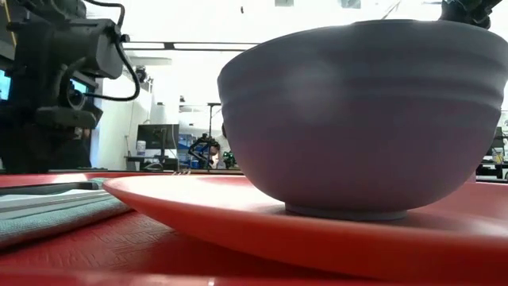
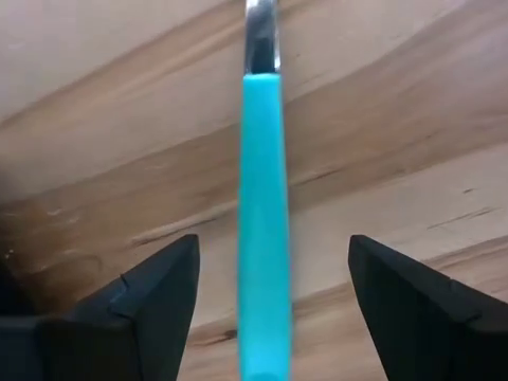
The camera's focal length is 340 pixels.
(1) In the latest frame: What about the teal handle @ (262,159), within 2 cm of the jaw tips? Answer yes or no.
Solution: No.
